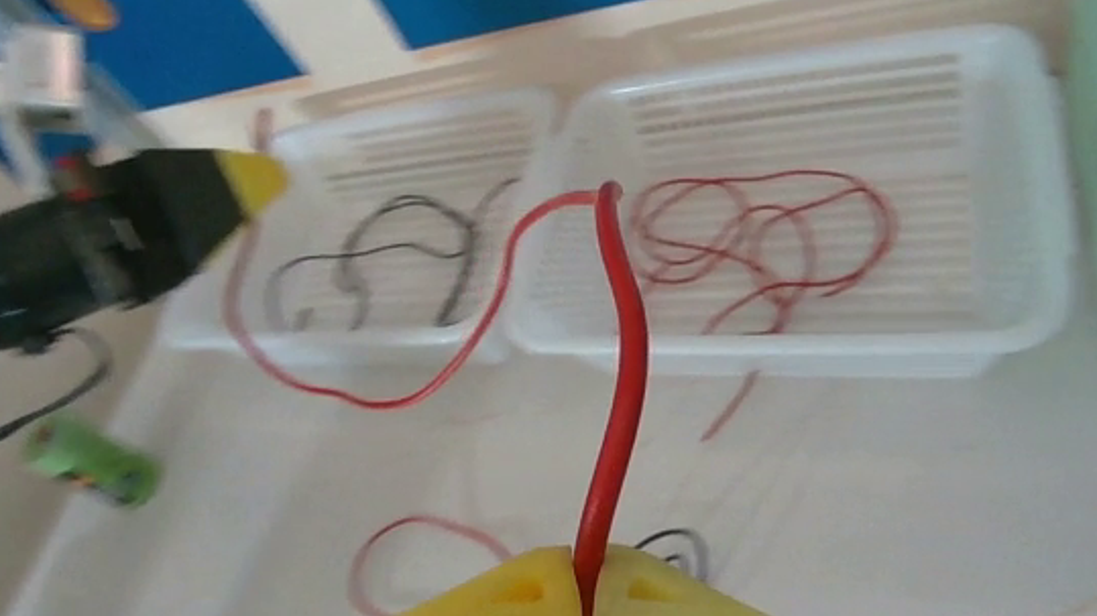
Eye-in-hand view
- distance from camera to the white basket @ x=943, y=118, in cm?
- Estimated at 60.0 centimetres.
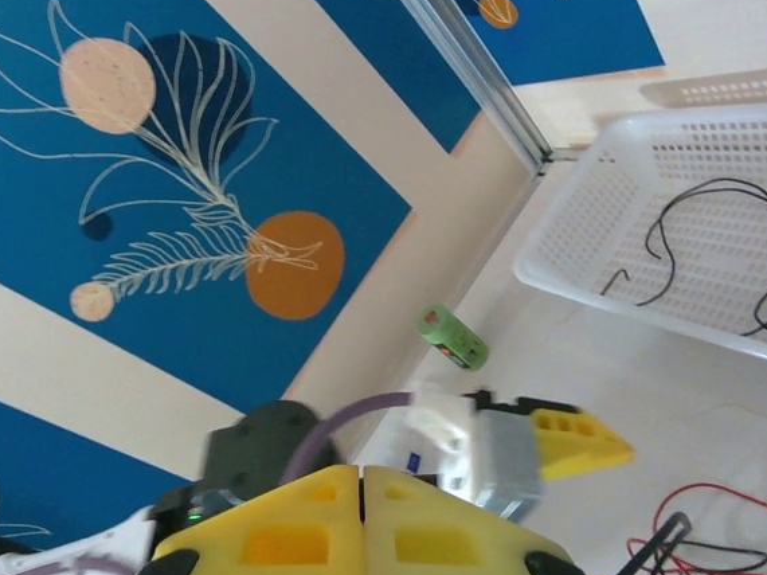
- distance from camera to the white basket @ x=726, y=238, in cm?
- Estimated at 59.4 centimetres.
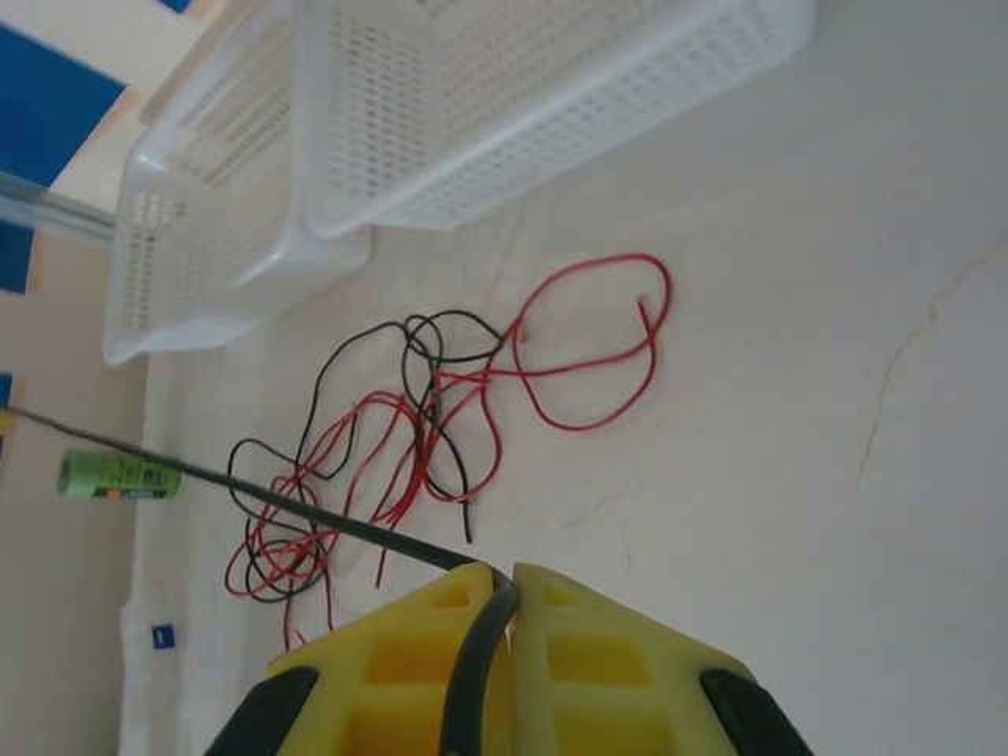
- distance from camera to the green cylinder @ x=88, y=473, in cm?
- Estimated at 63.3 centimetres.
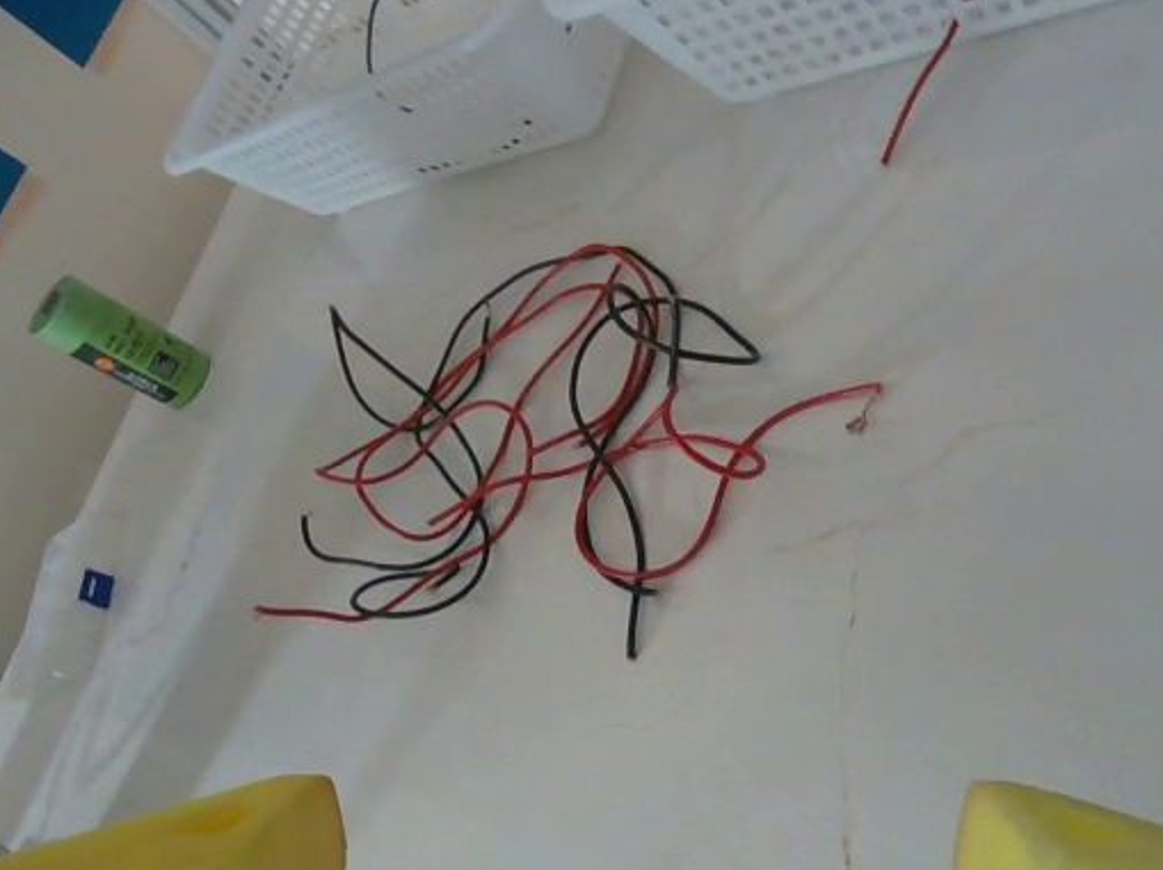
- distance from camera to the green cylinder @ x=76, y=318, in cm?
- Estimated at 61.1 centimetres.
